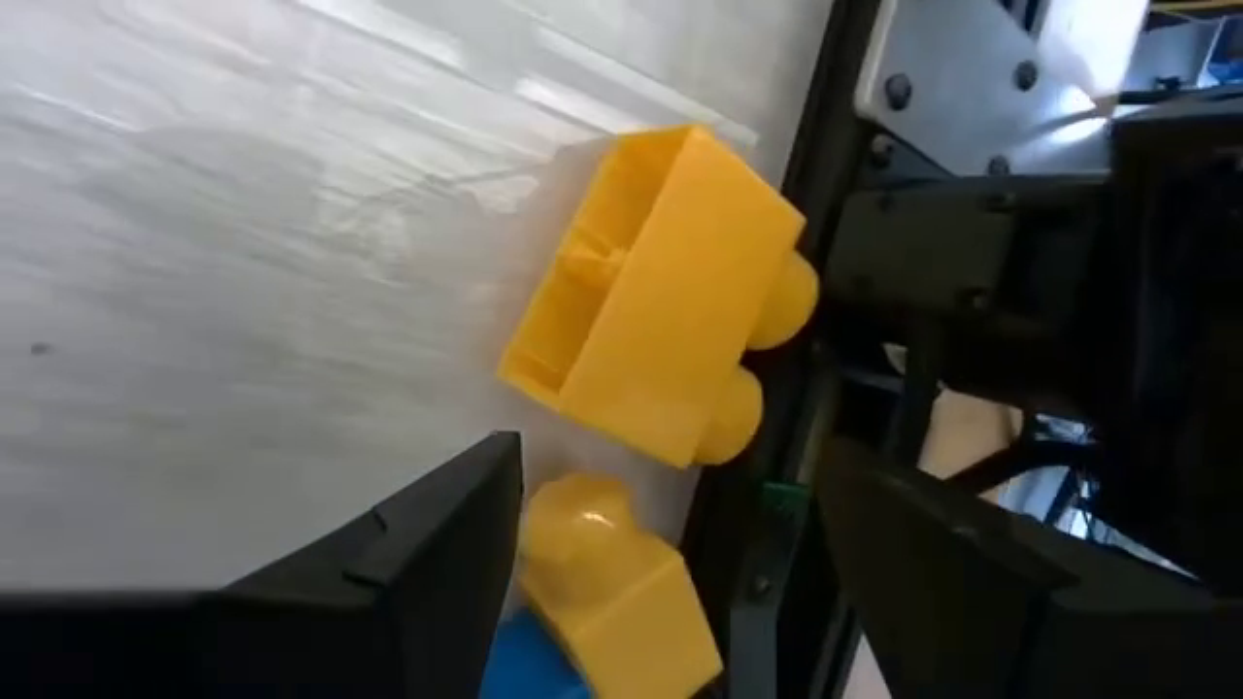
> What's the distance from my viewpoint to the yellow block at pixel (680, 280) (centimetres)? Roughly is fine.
14 centimetres
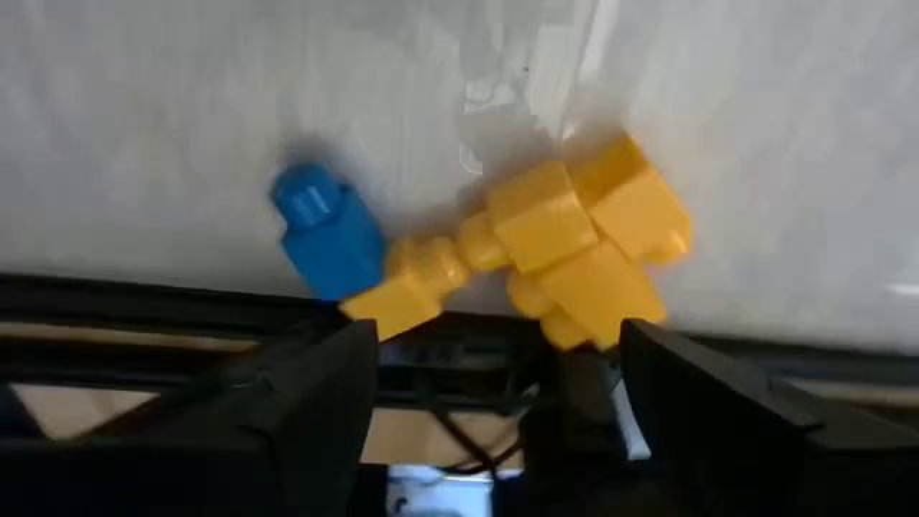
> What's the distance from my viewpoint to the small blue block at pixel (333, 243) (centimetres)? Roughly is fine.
21 centimetres
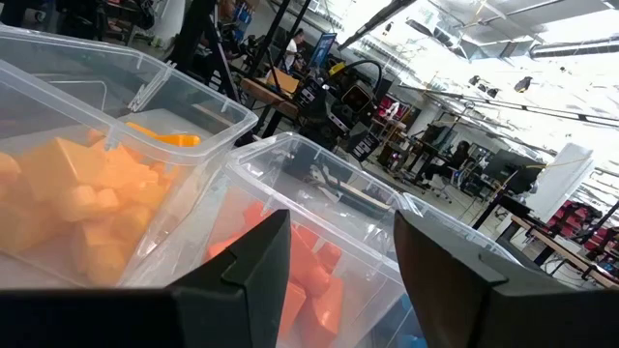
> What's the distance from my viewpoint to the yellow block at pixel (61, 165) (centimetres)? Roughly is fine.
21 centimetres
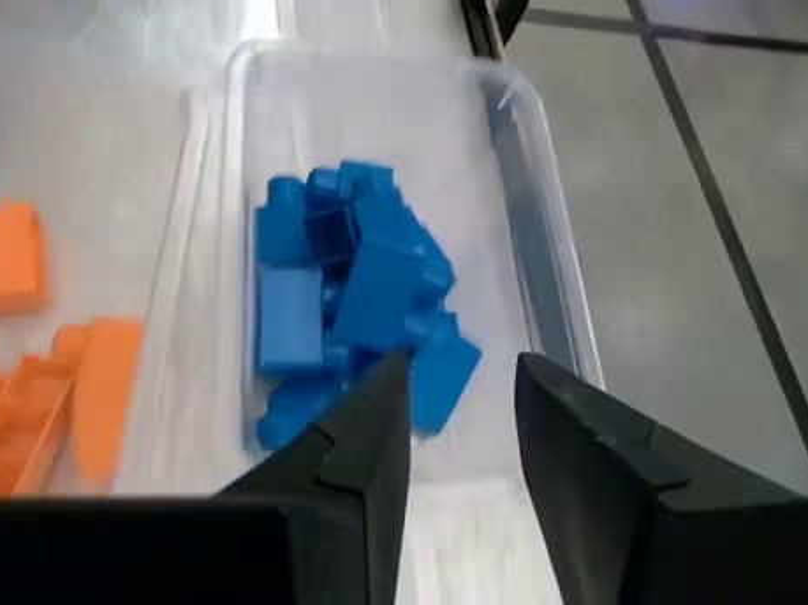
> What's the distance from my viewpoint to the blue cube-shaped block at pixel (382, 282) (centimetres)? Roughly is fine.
33 centimetres
